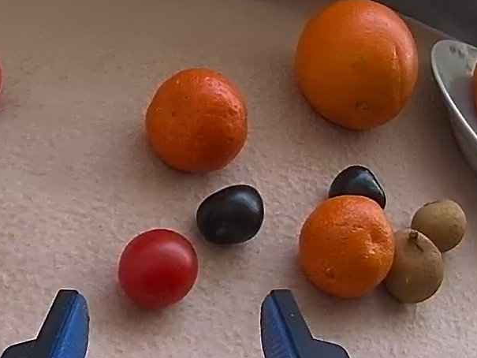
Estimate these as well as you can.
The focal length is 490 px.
If the photo were rotated 180 degrees, which side would the cherry tomato at (160, 259) end up on, left or right?
=> right
Suppose the picture is shown in a mirror. Does the cherry tomato at (160, 259) then appear on the left?
=> no
